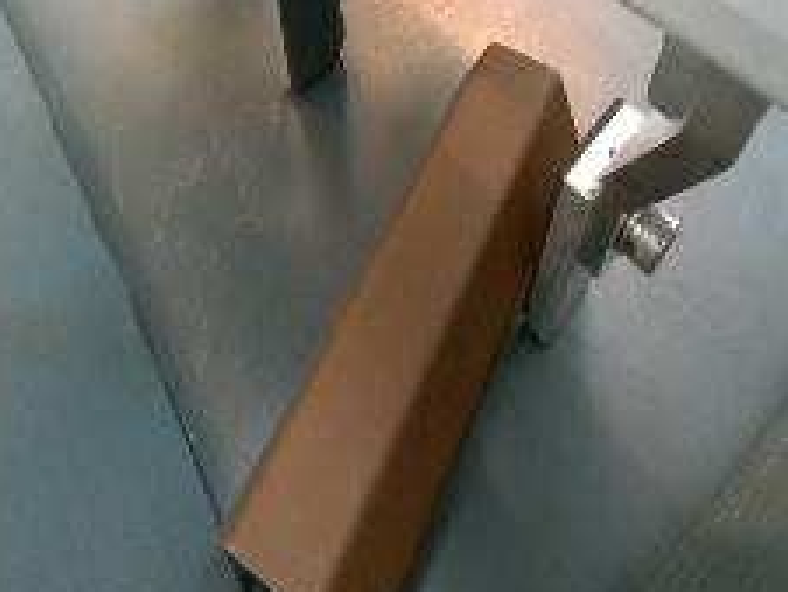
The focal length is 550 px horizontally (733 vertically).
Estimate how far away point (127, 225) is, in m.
0.153
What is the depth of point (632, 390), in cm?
12.3
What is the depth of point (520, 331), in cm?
13.1
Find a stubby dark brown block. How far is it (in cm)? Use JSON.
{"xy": [334, 516], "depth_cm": 9.1}
